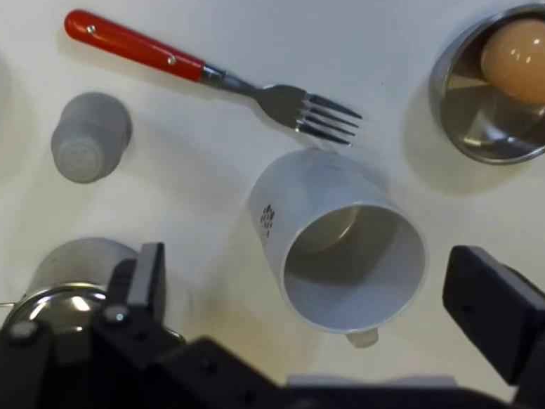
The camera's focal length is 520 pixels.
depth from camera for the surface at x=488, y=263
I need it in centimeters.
Its depth is about 15.2 cm.
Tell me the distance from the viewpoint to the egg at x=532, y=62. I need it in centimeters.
Maybe 31.4 cm.
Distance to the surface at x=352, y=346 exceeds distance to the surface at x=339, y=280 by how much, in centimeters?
by 8.9 cm
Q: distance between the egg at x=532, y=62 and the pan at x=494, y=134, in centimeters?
Somewhere around 5.5 cm.
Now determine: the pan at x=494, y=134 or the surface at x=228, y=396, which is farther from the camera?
The pan at x=494, y=134, I'd say.
